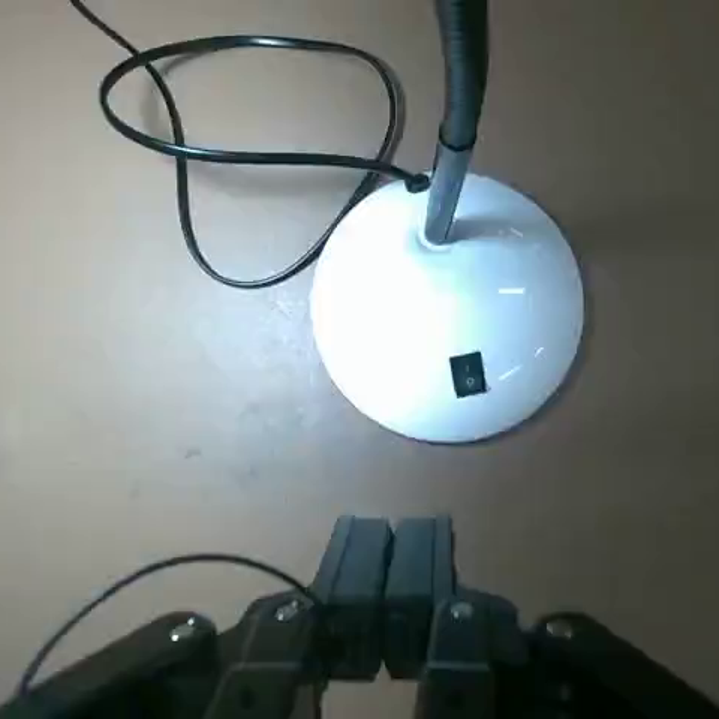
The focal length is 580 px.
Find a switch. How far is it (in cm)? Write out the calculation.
Position in the image: (466, 375)
Opposite edges: (464, 354), (471, 394)
Apparent span = √((471 − 464)² + (394 − 354)²) = 41 px
Real span ≈ 2.0 cm
Distance = focal length × real span / apparent span = 580 × 2.0 / 41 = 28.3 cm
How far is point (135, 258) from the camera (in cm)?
30.0
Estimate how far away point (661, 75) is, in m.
0.315
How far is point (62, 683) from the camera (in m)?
0.083
